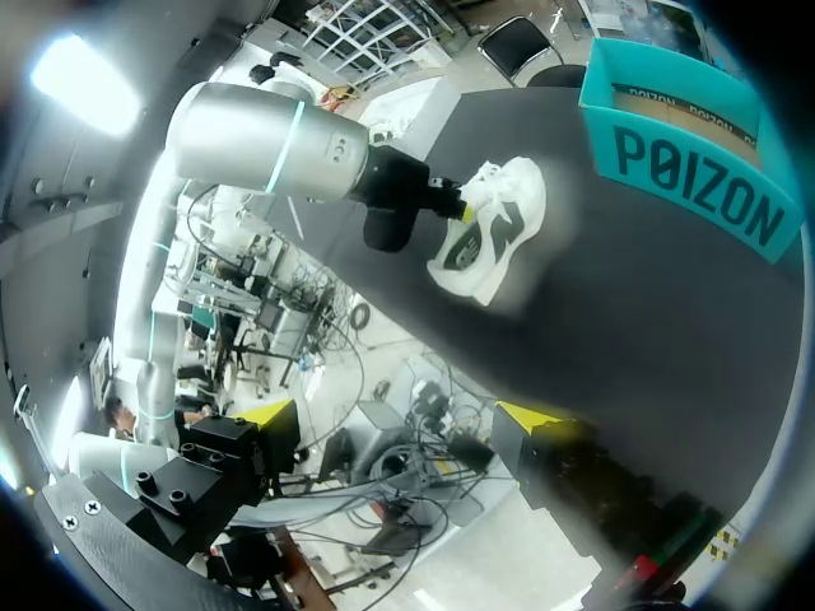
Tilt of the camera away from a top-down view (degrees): 44 deg
